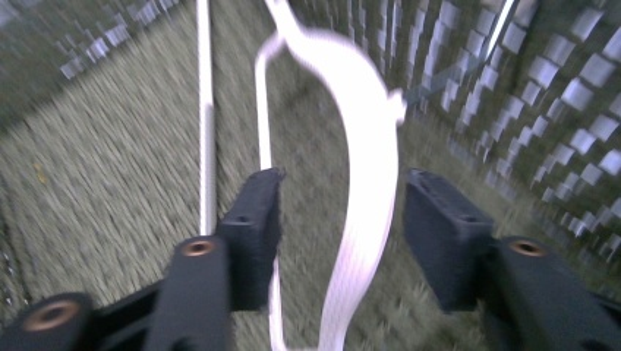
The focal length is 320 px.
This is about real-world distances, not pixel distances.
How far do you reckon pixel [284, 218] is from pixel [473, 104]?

117 mm

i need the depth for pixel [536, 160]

147 mm

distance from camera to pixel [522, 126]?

139 mm

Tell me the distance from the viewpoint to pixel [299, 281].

174 mm

